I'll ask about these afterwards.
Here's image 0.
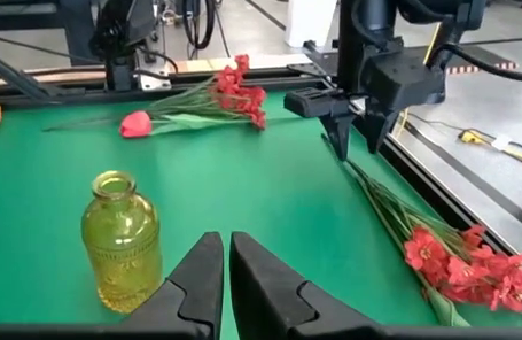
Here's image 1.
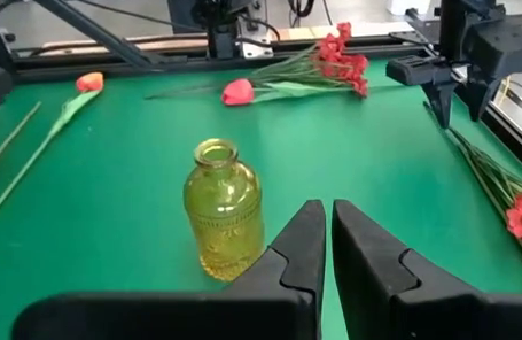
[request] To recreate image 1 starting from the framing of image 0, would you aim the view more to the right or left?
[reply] left
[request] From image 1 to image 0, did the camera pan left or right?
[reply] right
